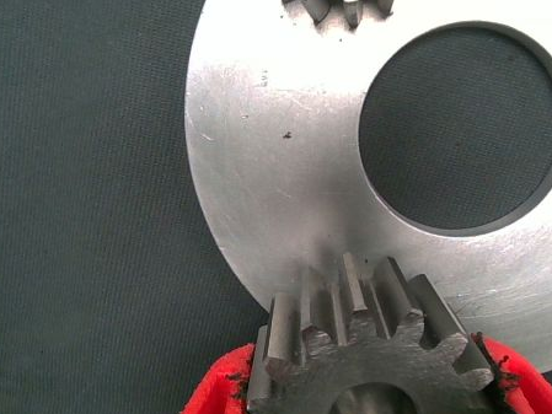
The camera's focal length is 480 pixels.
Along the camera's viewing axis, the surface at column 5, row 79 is 13.4 cm out.
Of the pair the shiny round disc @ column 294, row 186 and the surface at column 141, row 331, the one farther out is the surface at column 141, row 331.
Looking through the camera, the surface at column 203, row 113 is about 11.9 cm away.
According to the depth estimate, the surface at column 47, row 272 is 14.5 cm from the camera.
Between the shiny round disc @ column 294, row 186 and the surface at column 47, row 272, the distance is 8.0 cm.
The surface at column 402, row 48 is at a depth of 11.3 cm.
